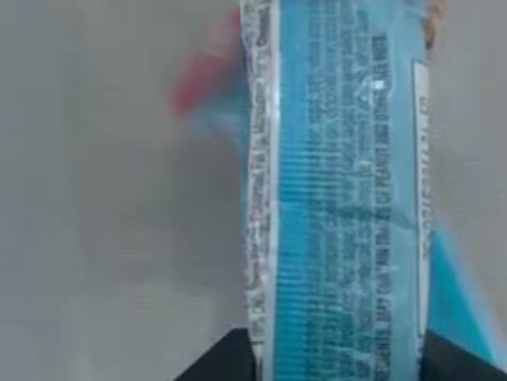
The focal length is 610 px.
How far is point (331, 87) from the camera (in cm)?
9.8
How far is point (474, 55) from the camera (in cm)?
14.0
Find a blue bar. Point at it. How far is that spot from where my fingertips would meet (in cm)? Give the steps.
Where the fingertips would meet: at (327, 372), depth ≈ 10.9 cm
Blue bar: at (338, 288), depth ≈ 9.3 cm
Forward = object depth − fingertip depth = 9.3 − 10.9 = -1.6 cm
Right of the fingertips ≈ 0.0 cm
Down from the fingertips ≈ -1.5 cm
Total distance = √(forward² + right² + down²) = √((-1.6)² + 0.0² + (-1.5)²) = 2.2 cm
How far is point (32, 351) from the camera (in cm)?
15.4
